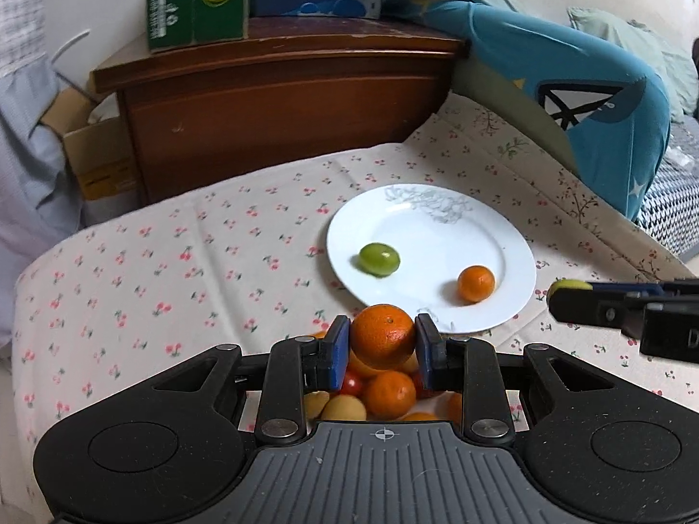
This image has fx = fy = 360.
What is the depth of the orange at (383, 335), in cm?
14.7
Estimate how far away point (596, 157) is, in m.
0.325
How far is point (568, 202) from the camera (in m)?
0.370
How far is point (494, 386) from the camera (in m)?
0.076
